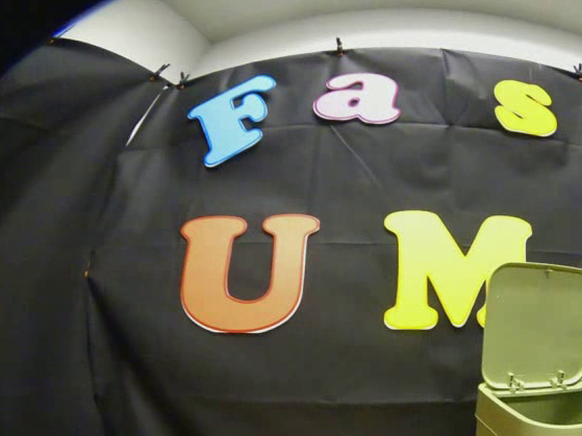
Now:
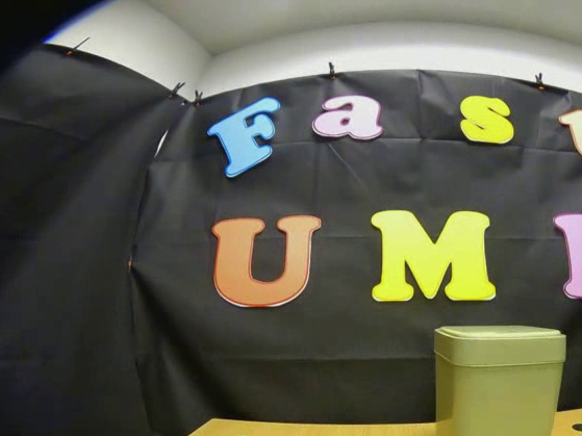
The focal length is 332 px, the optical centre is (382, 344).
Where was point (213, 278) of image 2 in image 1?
[181, 293]
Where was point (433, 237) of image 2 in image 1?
[463, 247]
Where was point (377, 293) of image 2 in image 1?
[390, 319]
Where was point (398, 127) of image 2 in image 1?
[418, 111]
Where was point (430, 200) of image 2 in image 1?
[459, 200]
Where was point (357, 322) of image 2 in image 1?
[365, 355]
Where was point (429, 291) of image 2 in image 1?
[457, 318]
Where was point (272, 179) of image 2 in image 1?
[260, 169]
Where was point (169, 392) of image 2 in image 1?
[135, 428]
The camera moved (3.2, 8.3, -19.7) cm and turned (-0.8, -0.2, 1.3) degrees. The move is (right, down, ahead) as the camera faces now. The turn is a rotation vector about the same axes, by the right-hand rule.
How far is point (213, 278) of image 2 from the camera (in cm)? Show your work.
In image 1: (181, 293)
Lens distortion: too large to triangulate
Depth by eye ~ 79.5 cm
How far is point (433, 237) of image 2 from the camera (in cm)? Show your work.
In image 1: (463, 247)
Lens distortion: too large to triangulate
Depth by eye ~ 86.7 cm
